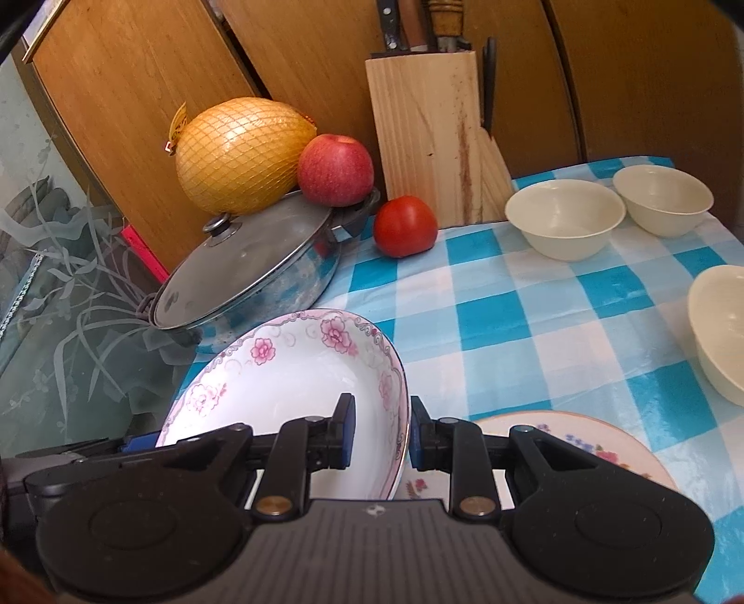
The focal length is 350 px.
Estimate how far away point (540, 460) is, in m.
0.070
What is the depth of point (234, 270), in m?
0.314
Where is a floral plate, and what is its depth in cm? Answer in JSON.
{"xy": [290, 368], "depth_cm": 20.3}
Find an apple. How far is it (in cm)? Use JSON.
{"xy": [334, 166], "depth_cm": 31.3}
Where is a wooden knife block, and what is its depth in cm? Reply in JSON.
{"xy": [437, 154], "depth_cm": 33.4}
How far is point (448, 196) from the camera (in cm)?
36.9
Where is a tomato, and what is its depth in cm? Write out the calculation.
Pixel: (404, 229)
Endpoints: (373, 235), (435, 217)
Apparent size = √((435 − 373)² + (235 − 217)²) = 65 px
True size ≈ 6.9 cm
Distance from the camera = focal length × true size ÷ apparent size = 350 × 6.9 ÷ 65 = 37.2 cm
